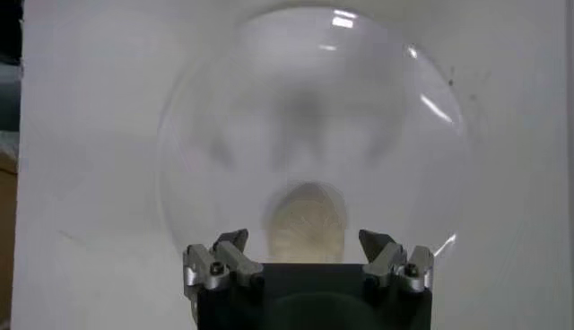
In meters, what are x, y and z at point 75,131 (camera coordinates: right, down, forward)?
(-0.215, -0.035, 0.291)

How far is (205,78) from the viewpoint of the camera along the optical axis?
0.944 ft

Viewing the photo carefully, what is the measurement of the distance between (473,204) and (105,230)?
1.283ft

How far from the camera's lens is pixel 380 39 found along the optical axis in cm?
30.0

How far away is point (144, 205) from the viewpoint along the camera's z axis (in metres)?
0.30

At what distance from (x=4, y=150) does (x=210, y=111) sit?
2.708 ft

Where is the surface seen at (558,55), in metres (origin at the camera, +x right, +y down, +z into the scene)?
(0.313, -0.130, 0.341)

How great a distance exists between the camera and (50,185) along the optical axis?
0.29 metres

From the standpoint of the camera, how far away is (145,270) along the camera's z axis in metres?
0.29

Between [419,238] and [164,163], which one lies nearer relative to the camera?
[164,163]

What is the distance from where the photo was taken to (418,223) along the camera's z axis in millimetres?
319

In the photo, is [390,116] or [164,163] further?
[390,116]

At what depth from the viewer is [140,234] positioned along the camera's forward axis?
29.5cm

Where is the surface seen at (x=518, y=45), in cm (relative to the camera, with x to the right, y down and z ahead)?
(26.5, -14.0, 33.7)

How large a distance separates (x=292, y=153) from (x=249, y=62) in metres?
0.10

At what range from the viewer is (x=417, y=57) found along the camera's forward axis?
30.3cm

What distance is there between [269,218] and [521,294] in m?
0.30

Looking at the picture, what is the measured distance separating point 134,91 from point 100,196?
11.2cm

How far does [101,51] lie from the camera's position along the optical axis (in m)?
0.29

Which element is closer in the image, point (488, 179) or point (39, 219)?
point (39, 219)

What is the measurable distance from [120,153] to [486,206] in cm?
39.8
